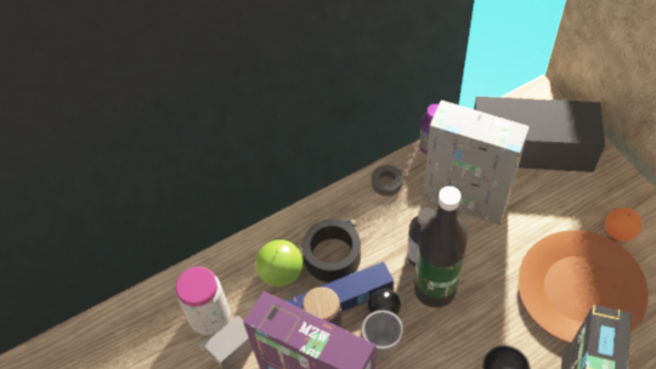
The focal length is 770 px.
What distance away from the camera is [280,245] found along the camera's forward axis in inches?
52.19

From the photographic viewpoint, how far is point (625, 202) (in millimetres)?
1425

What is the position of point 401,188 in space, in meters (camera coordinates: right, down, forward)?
(0.141, 0.008, 1.467)

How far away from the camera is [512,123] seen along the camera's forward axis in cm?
125.6

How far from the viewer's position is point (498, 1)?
2.610m

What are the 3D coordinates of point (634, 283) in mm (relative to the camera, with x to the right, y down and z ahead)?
(539, 174, 1315)

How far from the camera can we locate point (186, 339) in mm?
1316

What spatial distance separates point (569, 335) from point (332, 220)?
0.457 meters

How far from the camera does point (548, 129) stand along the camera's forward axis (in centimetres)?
141.8

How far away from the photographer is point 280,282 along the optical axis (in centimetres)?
132.0

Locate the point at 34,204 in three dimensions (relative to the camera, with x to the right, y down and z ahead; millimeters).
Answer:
(-556, 39, 1485)

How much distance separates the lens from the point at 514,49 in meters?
2.486

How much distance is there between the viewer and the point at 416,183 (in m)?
1.471
